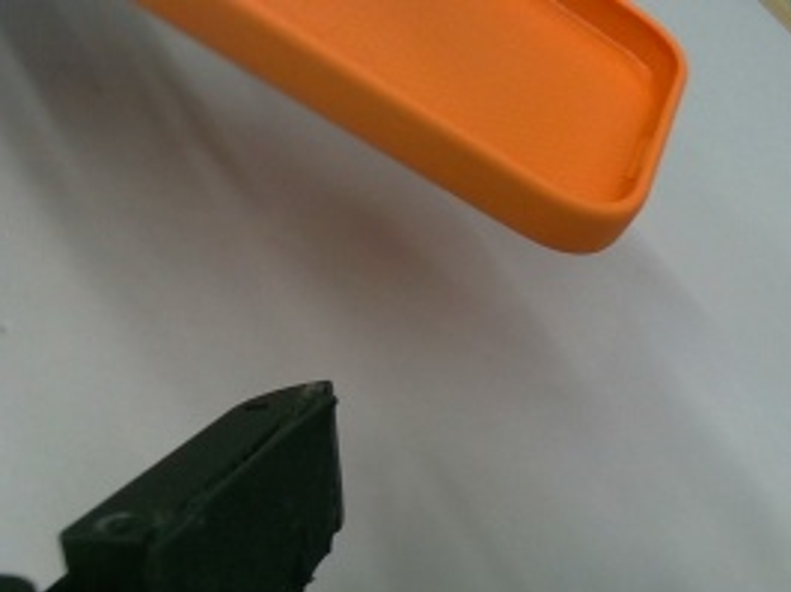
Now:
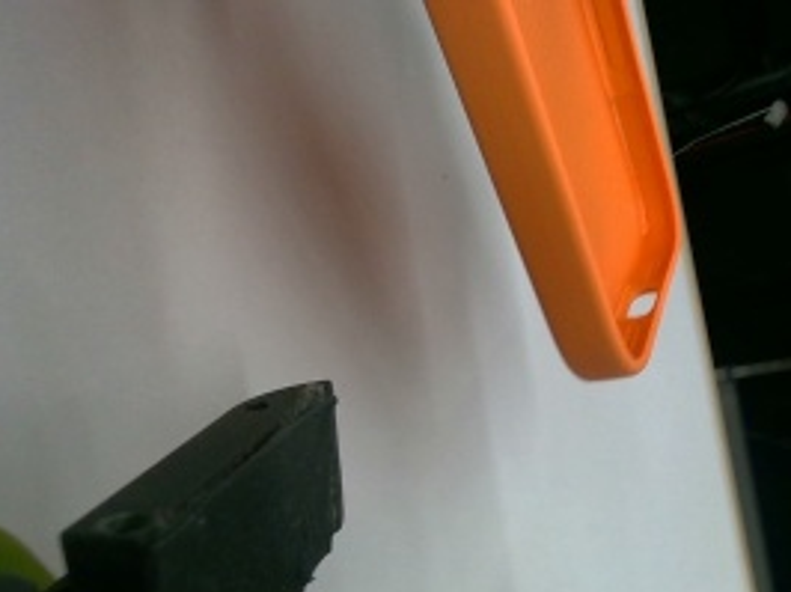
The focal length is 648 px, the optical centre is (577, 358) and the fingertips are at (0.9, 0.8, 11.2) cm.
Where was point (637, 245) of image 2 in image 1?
[646, 93]
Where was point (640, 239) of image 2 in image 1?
[647, 85]
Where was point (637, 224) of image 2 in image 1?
[636, 75]
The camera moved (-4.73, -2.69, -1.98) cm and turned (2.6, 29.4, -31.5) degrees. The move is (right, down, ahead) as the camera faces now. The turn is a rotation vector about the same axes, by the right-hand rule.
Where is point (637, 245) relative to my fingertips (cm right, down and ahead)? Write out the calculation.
In image 1: (646, 93)
Lens distortion: small
Corrected for the turn = (646, 93) rotated by (-2.6, -29.4, 31.5) degrees = (446, 105)
Shift in x = 446 - 637 = -191 px
Pixels from centre = 446 - 577 = -131 px
Depth = (focal length * move right - pixels from centre * move ahead) / shift = (648 * (-4.73) - (-131) * (-1.98)) / (-191) = (-3065.04 - 259.38) / (-191) = -3324.42 / (-191) = 17.4 cm
Right of the camera = (x - centre x) * depth / focal length = (637 - 577) * 17.4 / 648 = 1.6 cm
Down from the camera = (y - centre y) * depth / focal length = (245 - 358) * 17.4 / 648 = -3.0 cm
Offset = (right, down, depth) - fingertips = (1.6, -3.0, 17.4) - (0.9, 0.8, 11.2) = (0.7, -3.8, 6.2) cm
Would closing now pinch that exact spot? no
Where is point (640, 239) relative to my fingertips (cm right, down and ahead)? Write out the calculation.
In image 1: (647, 85)
Lens distortion: small
Corrected for the turn = (647, 85) rotated by (-2.6, -29.4, 31.5) degrees = (451, 99)
Shift in x = 451 - 640 = -189 px
Pixels from centre = 451 - 577 = -126 px
Depth = (focal length * move right - pixels from centre * move ahead) / shift = (648 * (-4.73) - (-126) * (-1.98)) / (-189) = (-3065.04 - 249.48) / (-189) = -3314.52 / (-189) = 17.5 cm
Right of the camera = (x - centre x) * depth / focal length = (640 - 577) * 17.5 / 648 = 1.7 cm
Down from the camera = (y - centre y) * depth / focal length = (239 - 358) * 17.5 / 648 = -3.2 cm
Offset = (right, down, depth) - fingertips = (1.7, -3.2, 17.5) - (0.9, 0.8, 11.2) = (0.8, -4.0, 6.3) cm
Would closing now pinch that exact spot? no
